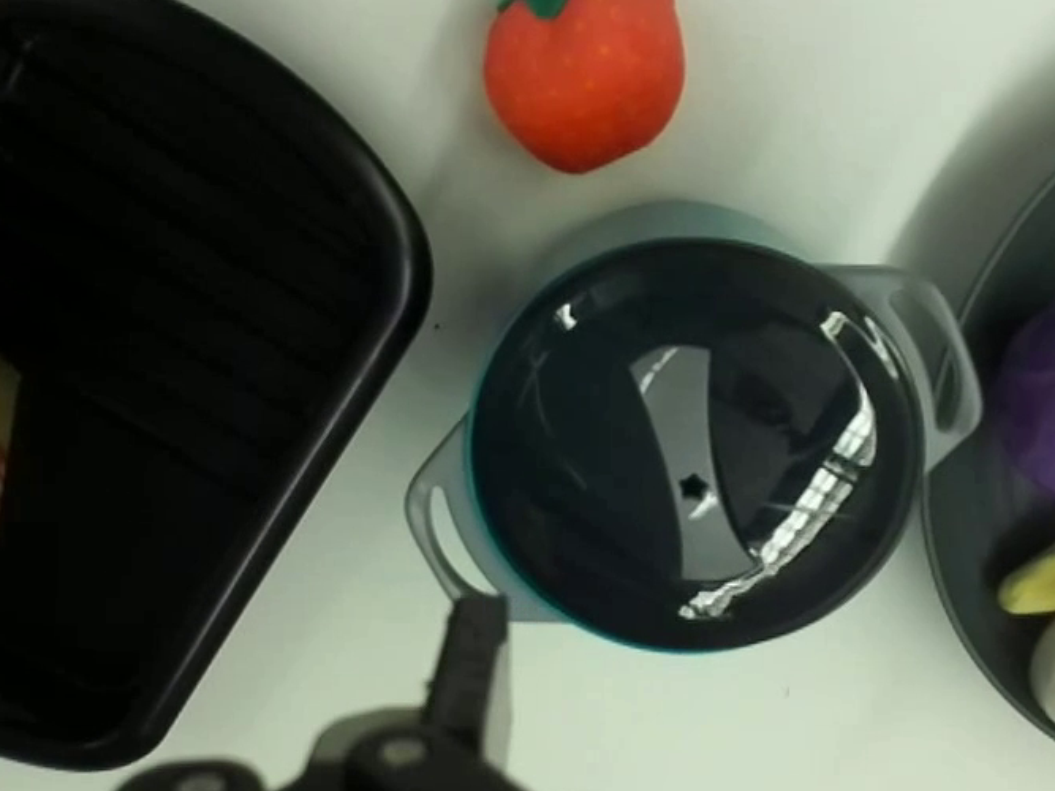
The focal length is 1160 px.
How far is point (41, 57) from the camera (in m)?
0.338
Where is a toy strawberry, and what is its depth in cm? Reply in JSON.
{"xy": [587, 67], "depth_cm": 29.5}
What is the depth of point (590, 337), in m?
0.279
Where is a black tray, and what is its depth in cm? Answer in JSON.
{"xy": [207, 546], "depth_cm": 40.0}
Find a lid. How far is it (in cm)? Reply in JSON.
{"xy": [605, 454], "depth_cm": 28.8}
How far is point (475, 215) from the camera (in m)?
0.355
